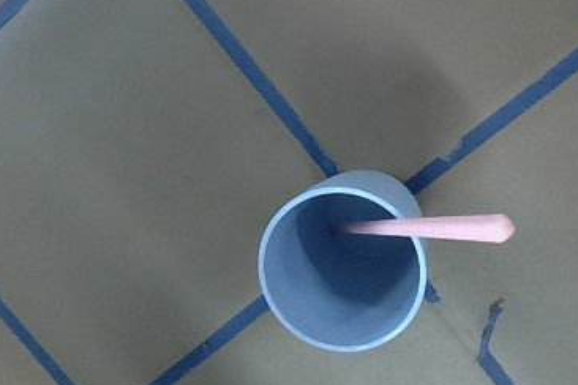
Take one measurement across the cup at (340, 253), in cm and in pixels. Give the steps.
True span ≈ 8.2 cm
Edge pixels: (329, 178), (355, 351)
Span in the image = √((355 − 329)² + (351 − 178)²) = 175 px
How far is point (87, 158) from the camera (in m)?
0.458
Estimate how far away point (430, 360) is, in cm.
44.7
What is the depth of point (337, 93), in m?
0.422
